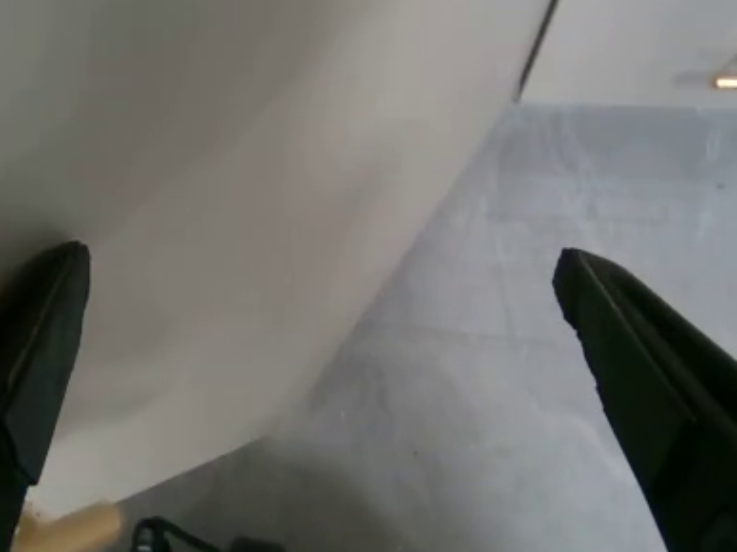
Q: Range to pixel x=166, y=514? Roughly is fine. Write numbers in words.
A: seventy-one centimetres
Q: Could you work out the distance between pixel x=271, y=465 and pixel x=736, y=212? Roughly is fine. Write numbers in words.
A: fifty-seven centimetres
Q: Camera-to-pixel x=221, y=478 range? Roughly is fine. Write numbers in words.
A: seventy-one centimetres
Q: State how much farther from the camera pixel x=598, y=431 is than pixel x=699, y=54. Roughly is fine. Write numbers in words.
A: nineteen centimetres
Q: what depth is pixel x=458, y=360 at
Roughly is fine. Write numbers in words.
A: seventy-one centimetres
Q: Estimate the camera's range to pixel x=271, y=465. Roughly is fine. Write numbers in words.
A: seventy-one centimetres
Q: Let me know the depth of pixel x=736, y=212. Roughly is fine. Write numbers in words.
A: seventy-two centimetres
